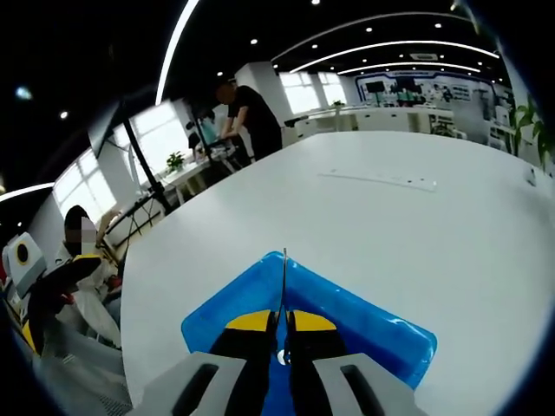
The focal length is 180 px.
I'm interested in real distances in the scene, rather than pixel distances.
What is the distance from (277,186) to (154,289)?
0.376 metres

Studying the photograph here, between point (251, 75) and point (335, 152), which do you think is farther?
point (251, 75)

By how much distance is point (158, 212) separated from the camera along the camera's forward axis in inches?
132.67

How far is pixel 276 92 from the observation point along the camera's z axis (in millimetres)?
3353

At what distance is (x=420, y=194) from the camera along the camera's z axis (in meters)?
0.256

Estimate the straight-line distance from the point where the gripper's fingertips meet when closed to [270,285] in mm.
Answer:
59

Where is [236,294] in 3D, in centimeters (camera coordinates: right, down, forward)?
(-4.1, 6.8, 16.2)

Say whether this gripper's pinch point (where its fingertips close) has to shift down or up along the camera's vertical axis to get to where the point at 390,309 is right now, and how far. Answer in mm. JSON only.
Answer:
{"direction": "down", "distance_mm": 21}

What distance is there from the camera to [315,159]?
1.915ft

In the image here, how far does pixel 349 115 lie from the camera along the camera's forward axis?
7.698 ft

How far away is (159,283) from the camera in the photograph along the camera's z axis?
27.9 centimetres

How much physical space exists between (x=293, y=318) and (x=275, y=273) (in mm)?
91

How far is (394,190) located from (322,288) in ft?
0.879

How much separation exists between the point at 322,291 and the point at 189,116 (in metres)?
2.102

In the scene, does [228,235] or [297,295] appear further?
[228,235]

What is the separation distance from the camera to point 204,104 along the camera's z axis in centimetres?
139.8

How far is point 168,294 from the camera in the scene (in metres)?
0.250

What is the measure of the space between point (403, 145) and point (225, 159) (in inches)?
77.98

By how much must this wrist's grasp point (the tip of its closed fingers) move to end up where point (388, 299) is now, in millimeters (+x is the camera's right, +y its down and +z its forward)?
(104, 14, 21)

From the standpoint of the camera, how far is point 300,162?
23.53 inches

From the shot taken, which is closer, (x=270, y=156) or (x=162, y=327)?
(x=162, y=327)

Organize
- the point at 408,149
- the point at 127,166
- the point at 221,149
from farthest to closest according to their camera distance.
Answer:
the point at 127,166, the point at 221,149, the point at 408,149

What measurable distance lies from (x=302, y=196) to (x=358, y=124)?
8.087 ft

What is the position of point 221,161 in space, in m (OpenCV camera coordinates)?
(-0.752, -0.792, 2.194)

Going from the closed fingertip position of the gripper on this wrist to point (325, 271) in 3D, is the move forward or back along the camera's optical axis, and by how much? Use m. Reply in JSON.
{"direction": "forward", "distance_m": 0.080}

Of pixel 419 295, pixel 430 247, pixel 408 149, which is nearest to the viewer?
pixel 419 295

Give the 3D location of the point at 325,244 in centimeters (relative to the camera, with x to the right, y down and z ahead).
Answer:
(6.2, 3.0, 24.3)
